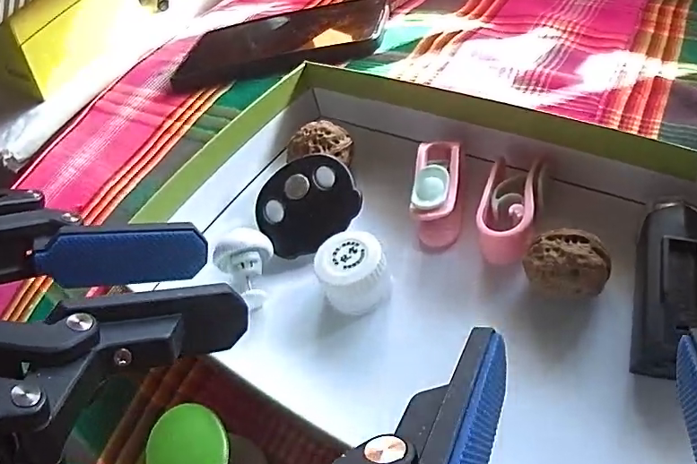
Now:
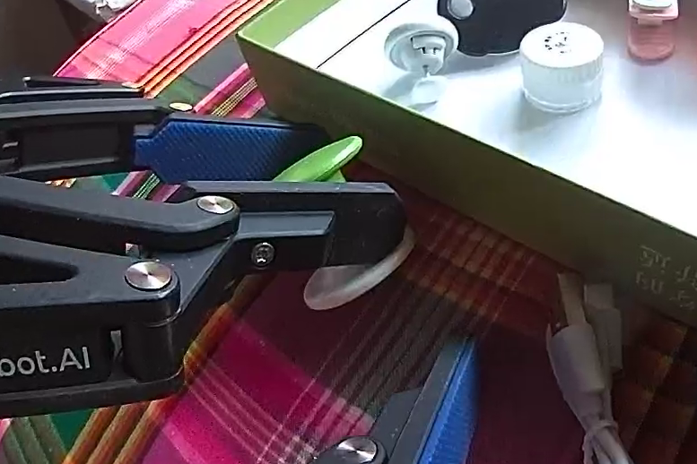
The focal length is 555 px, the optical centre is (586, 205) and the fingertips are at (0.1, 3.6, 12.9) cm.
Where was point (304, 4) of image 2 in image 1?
[159, 200]
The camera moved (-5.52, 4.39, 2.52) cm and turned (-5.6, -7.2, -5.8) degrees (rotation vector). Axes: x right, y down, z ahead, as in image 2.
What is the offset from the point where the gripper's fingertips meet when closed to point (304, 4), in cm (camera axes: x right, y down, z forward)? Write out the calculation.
In image 1: (159, 200)
Lens distortion: too large to triangulate
Depth ≈ 17.4 cm
Right of the camera ≈ -10.3 cm
Down from the camera ≈ -7.4 cm
Offset = (right, down, depth) − fingertips = (-10.3, -7.4, 17.4) − (0.1, 3.6, 12.9) = (-10.4, -11.0, 4.5) cm
Would the fingertips close on that exact spot? no
